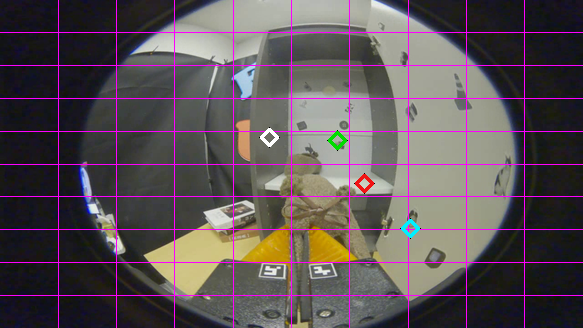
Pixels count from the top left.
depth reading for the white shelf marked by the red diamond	39.3 centimeters.
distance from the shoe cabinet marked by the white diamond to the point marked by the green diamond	29.3 centimeters.
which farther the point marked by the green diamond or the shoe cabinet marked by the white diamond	The point marked by the green diamond.
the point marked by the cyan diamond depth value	19.9 centimeters.
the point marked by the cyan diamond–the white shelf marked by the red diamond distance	21.4 centimeters.
